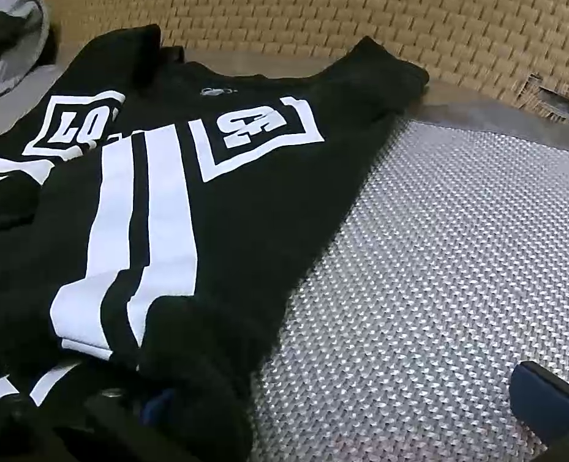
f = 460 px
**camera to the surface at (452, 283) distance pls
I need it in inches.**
6.6 in

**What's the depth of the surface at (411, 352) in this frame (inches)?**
5.8 in

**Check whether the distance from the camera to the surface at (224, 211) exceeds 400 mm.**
no

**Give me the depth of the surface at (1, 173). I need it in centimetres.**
27.0 cm

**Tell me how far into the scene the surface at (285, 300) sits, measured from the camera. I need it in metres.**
0.164 m

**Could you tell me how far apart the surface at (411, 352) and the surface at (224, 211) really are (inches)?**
3.7 in

